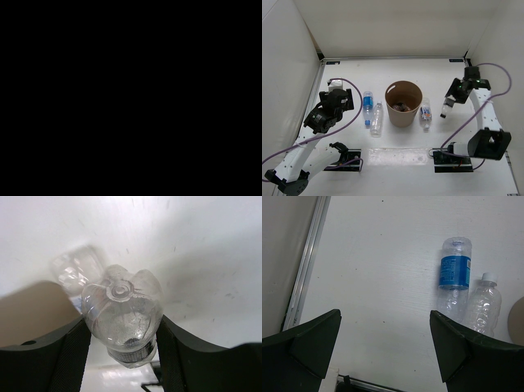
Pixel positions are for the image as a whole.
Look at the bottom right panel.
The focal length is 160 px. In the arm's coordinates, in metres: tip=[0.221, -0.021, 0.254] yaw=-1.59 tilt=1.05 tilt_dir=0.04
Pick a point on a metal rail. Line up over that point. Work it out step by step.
Metal rail: at (307, 261)
Going straight down, the gripper lands at: (397, 318)
Error right in the image ≈ -0.264 m
Error up in the image ≈ 0.163 m
Image right, in the arm's axes = (cos(yaw), sin(yaw)) = (cos(-1.59), sin(-1.59)) = (-0.019, -1.000)
Image up, in the arm's axes = (-sin(yaw), cos(yaw)) = (1.000, -0.019)
Move = error right × image right + error up × image up = -0.264 × (-0.019, -1.000) + 0.163 × (1.000, -0.019) = (0.168, 0.261) m
Target = tip + move = (0.221, -0.021) + (0.168, 0.261) = (0.389, 0.240) m
Distance to move = √(0.168² + 0.261²) = 0.310 m
Lined up before moving (within 0.02 m)? 0.310 ≥ 0.02, so no
